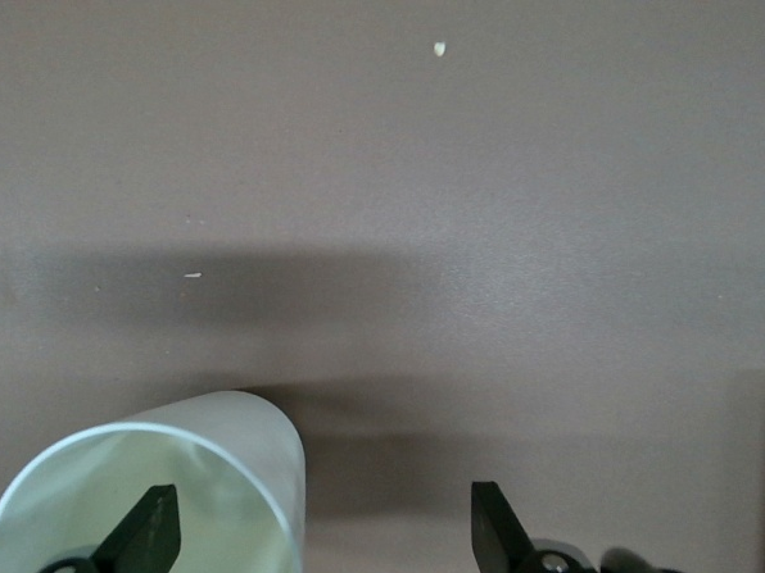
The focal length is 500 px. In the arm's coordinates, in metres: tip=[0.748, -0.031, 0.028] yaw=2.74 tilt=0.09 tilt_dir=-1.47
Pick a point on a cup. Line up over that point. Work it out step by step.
Cup: at (230, 451)
Where the gripper would land: (324, 490)
Offset right in the image ≈ -0.017 m
Offset up in the image ≈ 0.029 m
Image right, in the arm's axes = (cos(yaw), sin(yaw)) = (cos(2.74), sin(2.74)) = (-0.920, 0.391)
Image up, in the arm's axes = (-sin(yaw), cos(yaw)) = (-0.391, -0.920)
Move = offset right × image right + offset up × image up = -0.017 × (-0.920, 0.391) + 0.029 × (-0.391, -0.920) = (0.004, -0.033) m
Target = tip + move = (0.748, -0.031) + (0.004, -0.033) = (0.752, -0.064) m
Length of the move = √(0.004² + (-0.033)²) = 0.033 m
Lined up already (within 0.02 m)? 0.033 ≥ 0.02, so no
